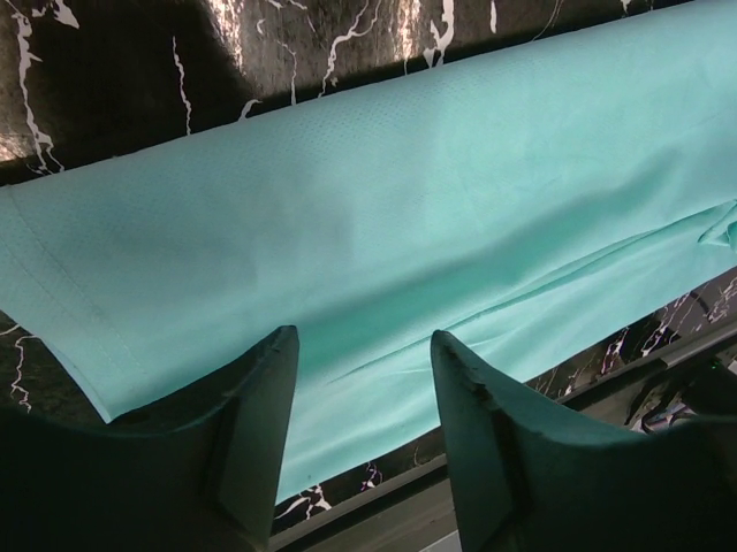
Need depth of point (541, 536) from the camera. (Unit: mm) It's roughly 60 mm from the lens.
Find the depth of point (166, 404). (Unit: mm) Depth: 82 mm.
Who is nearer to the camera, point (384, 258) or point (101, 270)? Point (101, 270), I think.
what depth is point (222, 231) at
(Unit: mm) Its depth is about 145 mm.
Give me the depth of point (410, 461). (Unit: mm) The depth is 321 mm.
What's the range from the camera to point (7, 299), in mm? 124 mm, roughly.
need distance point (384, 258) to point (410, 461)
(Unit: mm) Estimated: 194 mm.
